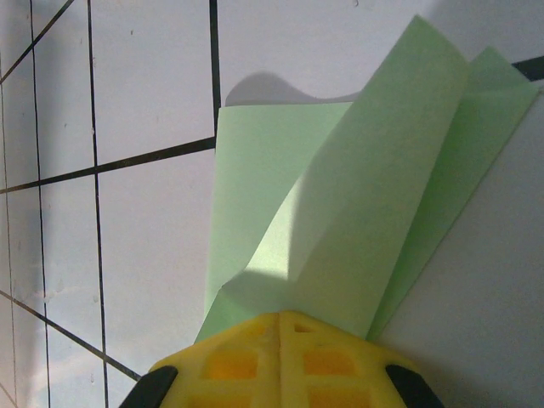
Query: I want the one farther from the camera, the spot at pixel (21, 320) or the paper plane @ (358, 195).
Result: spot at pixel (21, 320)
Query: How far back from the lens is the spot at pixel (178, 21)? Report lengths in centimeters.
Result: 12.5
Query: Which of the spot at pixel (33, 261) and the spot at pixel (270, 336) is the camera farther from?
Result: spot at pixel (33, 261)
